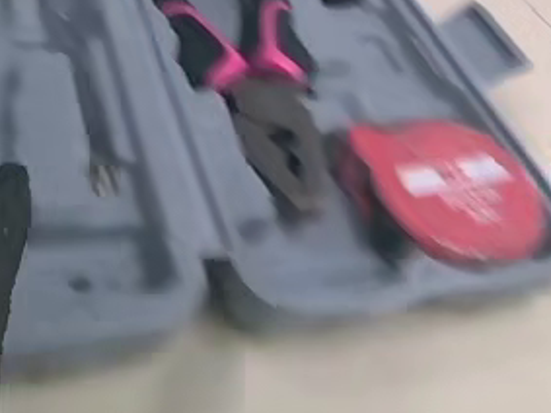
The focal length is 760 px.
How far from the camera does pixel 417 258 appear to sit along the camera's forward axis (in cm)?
22.8

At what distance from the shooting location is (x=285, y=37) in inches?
10.56

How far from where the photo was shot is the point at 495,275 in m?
0.230

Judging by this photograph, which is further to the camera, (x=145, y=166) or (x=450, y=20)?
(x=450, y=20)

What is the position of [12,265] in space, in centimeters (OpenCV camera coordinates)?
(-3.3, 0.7, 9.7)

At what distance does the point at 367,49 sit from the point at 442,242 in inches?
3.99

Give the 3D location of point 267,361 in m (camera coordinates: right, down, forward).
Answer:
(-0.002, 0.042, 0.217)

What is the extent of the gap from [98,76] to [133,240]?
58 mm

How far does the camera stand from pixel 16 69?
23.6 centimetres

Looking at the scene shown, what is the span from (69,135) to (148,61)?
3.6 cm

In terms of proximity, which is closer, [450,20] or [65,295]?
[65,295]

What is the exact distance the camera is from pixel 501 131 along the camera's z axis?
0.272 m

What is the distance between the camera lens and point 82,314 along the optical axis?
7.26 inches

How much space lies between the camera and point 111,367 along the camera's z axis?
0.663 feet

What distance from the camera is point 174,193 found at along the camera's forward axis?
0.206m

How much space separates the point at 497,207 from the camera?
23.8 cm

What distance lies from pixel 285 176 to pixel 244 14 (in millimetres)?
91

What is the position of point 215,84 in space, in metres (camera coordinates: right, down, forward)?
(-0.019, -0.039, 0.240)

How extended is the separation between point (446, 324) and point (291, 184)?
2.63 inches
